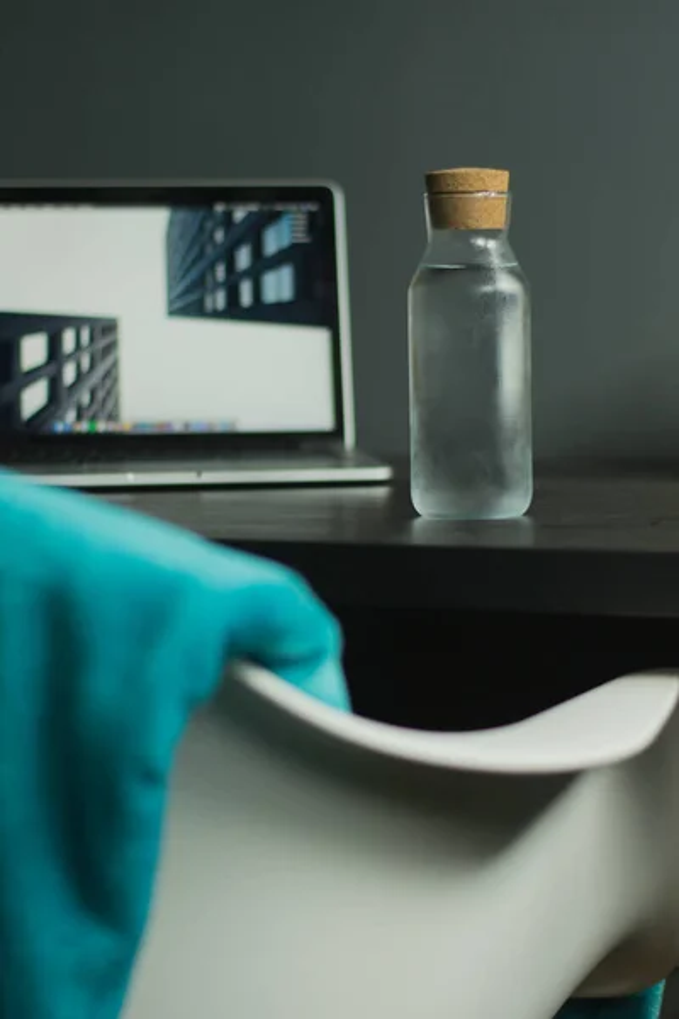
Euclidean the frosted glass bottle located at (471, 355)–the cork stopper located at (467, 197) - 0.12 meters.
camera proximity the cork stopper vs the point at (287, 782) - The point at (287, 782).
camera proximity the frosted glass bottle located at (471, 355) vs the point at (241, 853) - The point at (241, 853).
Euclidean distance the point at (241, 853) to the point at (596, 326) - 1.09 meters.
